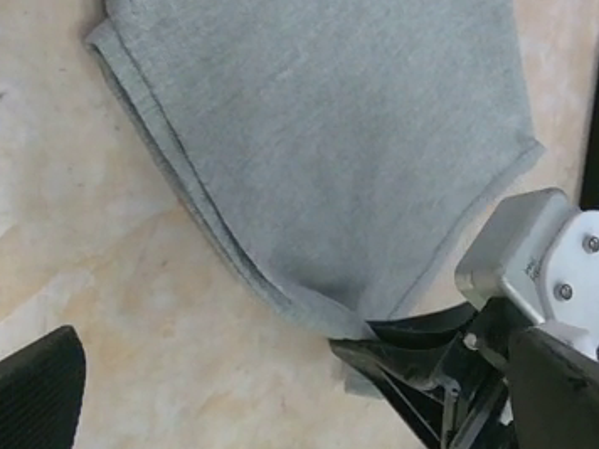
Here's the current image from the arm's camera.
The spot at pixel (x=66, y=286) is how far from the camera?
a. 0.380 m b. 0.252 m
b
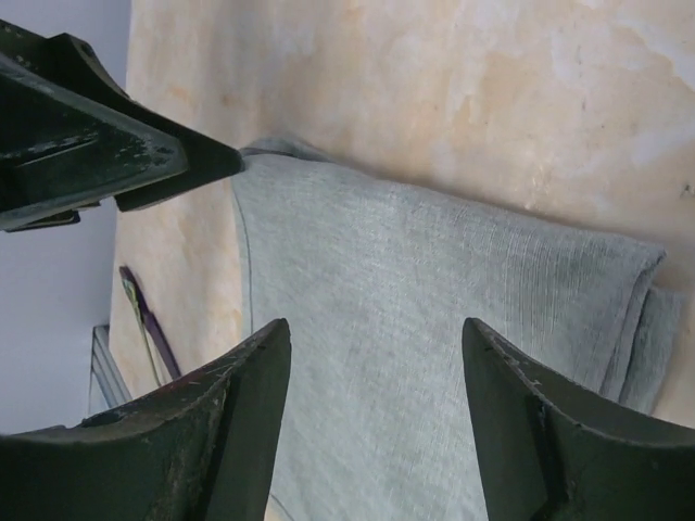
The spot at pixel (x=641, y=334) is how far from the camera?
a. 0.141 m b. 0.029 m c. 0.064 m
a
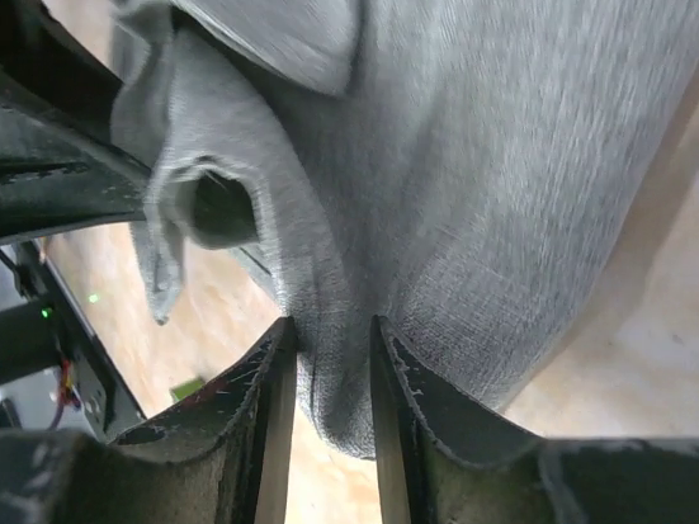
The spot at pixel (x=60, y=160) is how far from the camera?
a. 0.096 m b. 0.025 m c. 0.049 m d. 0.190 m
d
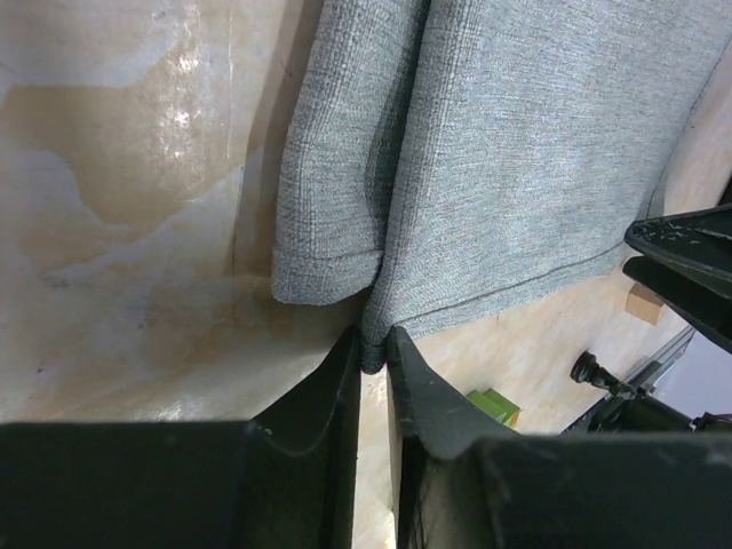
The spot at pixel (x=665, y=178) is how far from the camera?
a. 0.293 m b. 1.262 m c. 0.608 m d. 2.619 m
a
